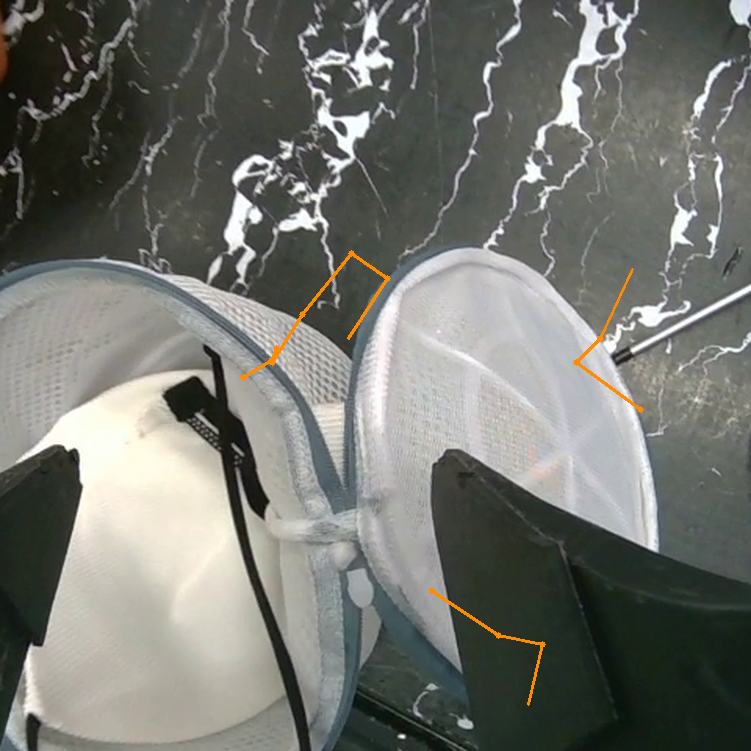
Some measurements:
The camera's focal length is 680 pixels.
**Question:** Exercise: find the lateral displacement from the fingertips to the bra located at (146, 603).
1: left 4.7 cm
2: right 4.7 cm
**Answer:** 1: left 4.7 cm

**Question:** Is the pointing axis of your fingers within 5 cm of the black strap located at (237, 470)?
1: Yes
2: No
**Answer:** 2: No

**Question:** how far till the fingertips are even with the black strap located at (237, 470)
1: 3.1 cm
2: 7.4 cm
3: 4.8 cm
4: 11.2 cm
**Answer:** 2: 7.4 cm

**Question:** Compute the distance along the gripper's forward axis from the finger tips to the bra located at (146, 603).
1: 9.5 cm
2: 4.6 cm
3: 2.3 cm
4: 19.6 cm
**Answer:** 3: 2.3 cm

